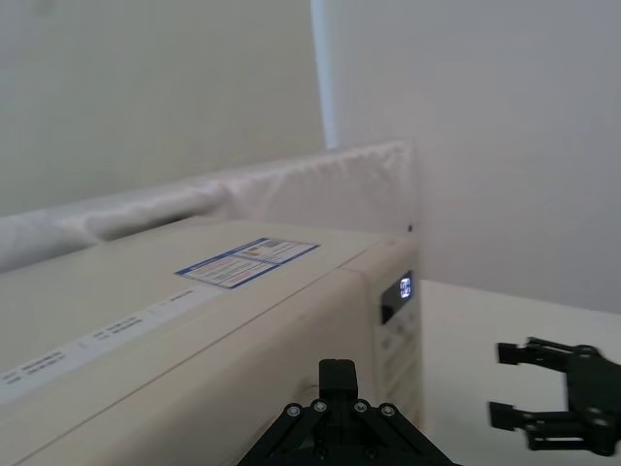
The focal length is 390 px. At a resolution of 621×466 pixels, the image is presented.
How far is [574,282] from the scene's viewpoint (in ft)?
2.46

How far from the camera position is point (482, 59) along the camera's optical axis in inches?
29.08

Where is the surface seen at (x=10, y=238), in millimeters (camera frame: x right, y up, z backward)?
(-274, -5, -344)

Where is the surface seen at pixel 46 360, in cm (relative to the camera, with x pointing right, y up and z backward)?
(-12.3, -5.9, -17.5)

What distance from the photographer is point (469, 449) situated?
15.44 inches

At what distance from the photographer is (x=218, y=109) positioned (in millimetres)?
681

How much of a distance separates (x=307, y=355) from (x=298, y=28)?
0.81m

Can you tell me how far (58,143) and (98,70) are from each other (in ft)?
0.38

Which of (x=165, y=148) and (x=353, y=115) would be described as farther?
(x=353, y=115)

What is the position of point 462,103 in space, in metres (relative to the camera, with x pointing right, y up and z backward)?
(0.303, 0.265, -0.781)

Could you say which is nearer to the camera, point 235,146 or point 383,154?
point 235,146

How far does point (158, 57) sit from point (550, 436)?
0.65m

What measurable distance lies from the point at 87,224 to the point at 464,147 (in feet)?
2.31

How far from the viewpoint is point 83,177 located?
0.51m

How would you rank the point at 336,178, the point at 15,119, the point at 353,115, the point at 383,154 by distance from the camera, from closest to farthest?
1. the point at 15,119
2. the point at 336,178
3. the point at 383,154
4. the point at 353,115

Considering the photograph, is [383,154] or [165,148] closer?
[165,148]

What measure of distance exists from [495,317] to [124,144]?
63.8cm

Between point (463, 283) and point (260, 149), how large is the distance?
54.3 centimetres

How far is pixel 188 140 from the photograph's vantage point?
636 millimetres

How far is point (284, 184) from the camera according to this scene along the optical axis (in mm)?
599

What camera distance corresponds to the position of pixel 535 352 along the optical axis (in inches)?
13.03

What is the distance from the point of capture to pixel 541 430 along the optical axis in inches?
10.16

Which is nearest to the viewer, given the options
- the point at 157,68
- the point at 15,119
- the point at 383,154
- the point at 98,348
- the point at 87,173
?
the point at 98,348
